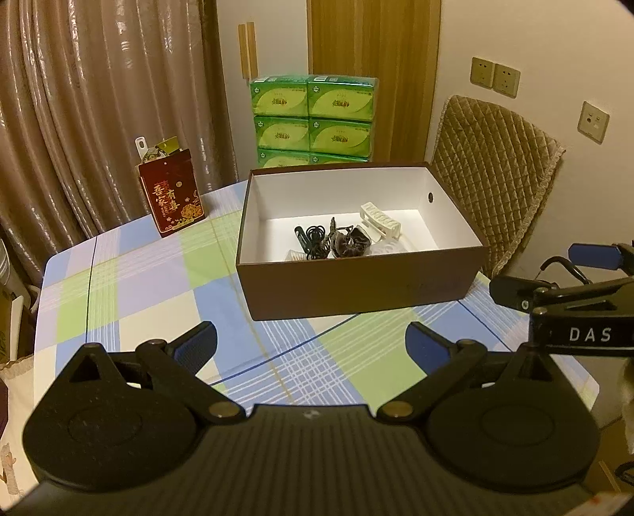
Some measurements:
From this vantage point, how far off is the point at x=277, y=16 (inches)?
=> The point at x=277, y=16 sits about 21.1 in away.
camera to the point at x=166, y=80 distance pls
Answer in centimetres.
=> 107.3 cm.
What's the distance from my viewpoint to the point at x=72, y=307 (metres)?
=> 0.424 m.
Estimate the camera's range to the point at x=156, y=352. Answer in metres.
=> Around 0.082 m.
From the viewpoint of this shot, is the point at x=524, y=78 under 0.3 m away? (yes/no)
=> no
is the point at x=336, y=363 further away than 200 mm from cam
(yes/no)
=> yes
